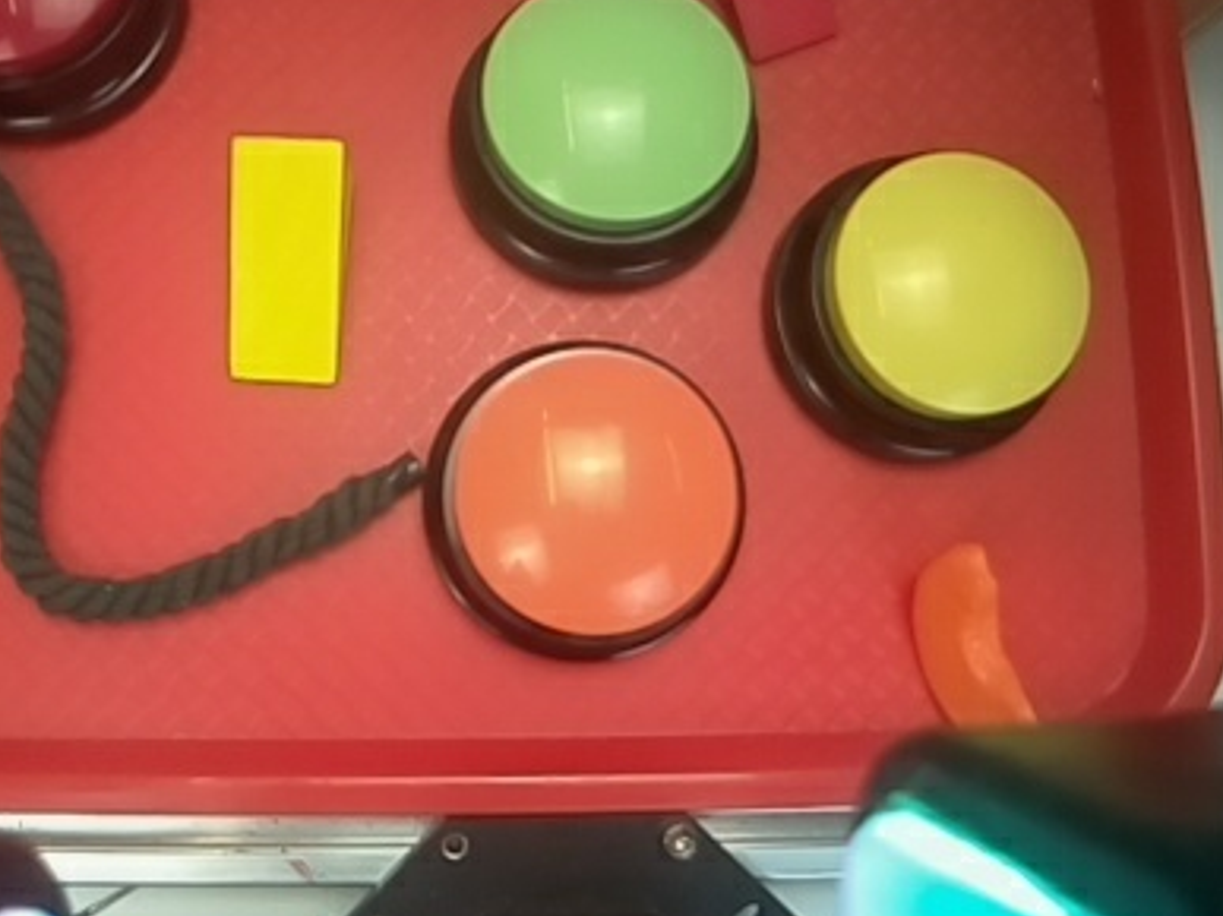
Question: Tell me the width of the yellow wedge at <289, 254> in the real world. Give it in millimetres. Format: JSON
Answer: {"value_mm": 31}

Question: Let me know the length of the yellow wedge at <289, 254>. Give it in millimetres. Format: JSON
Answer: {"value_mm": 66}

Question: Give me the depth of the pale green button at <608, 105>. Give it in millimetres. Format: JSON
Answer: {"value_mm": 270}

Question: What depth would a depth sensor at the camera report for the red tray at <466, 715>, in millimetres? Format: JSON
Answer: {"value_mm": 289}

